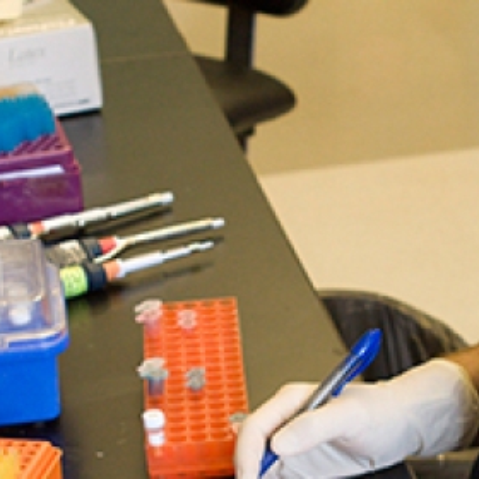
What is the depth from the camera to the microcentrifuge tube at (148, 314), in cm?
160.5
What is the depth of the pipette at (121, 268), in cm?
166.1
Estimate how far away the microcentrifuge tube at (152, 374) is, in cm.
152.8
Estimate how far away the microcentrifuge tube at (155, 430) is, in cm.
147.4
